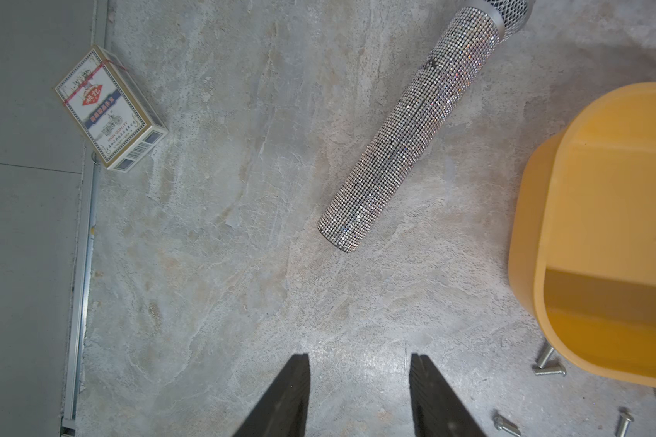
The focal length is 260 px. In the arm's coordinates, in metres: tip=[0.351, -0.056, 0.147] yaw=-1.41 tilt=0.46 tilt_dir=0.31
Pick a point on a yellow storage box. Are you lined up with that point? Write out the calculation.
Yellow storage box: at (624, 264)
Going straight down, the gripper lands at: (373, 273)
Offset right in the image ≈ 0.201 m
Offset up in the image ≈ 0.013 m
Image right, in the arm's axes = (cos(yaw), sin(yaw)) = (cos(-1.41), sin(-1.41)) = (0.160, -0.987)
Image up, in the arm's axes = (-sin(yaw), cos(yaw)) = (0.987, 0.160)
Move = offset right × image right + offset up × image up = 0.201 × (0.160, -0.987) + 0.013 × (0.987, 0.160) = (0.045, -0.196) m
New position = tip + move = (0.351, -0.056) + (0.045, -0.196) = (0.396, -0.252) m
Distance to move = √(0.045² + (-0.196)²) = 0.201 m
Lined up (within 0.02 m)? 0.201 ≥ 0.02, so no
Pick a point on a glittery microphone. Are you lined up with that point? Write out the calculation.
Glittery microphone: at (493, 14)
Going straight down, the gripper lands at: (373, 273)
Offset right in the image ≈ 0.082 m
Offset up in the image ≈ 0.175 m
Image right, in the arm's axes = (cos(yaw), sin(yaw)) = (cos(-1.41), sin(-1.41)) = (0.160, -0.987)
Image up, in the arm's axes = (-sin(yaw), cos(yaw)) = (0.987, 0.160)
Move = offset right × image right + offset up × image up = 0.082 × (0.160, -0.987) + 0.175 × (0.987, 0.160) = (0.186, -0.053) m
New position = tip + move = (0.351, -0.056) + (0.186, -0.053) = (0.537, -0.109) m
Distance to move = √(0.186² + (-0.053)²) = 0.193 m
Lined up (within 0.02 m)? 0.193 ≥ 0.02, so no
